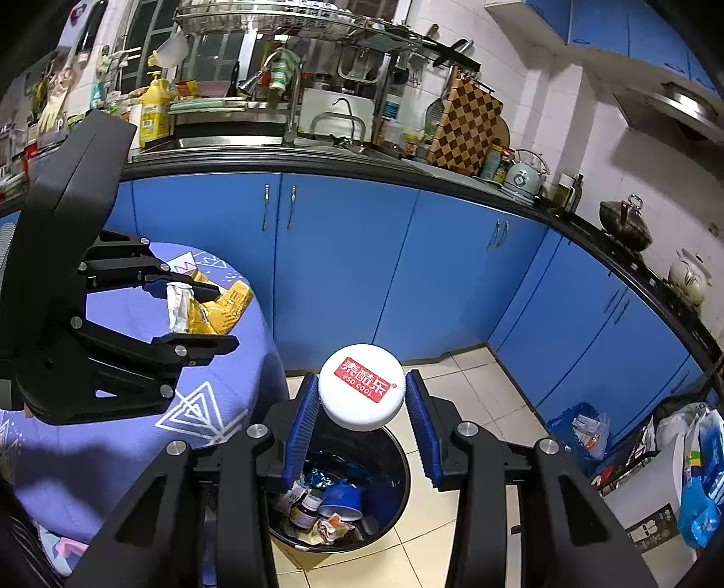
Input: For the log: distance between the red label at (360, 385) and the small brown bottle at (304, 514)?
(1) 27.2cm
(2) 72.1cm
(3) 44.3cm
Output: 3
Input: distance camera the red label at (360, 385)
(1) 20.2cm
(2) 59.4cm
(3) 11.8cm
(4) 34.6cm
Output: 3
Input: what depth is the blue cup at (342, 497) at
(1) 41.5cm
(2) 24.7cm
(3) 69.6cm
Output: 1
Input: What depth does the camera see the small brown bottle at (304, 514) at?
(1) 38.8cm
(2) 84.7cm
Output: 1
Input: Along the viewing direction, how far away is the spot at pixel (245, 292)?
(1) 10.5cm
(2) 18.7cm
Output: 2
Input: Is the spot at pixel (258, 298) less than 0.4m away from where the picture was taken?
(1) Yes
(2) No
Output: 2
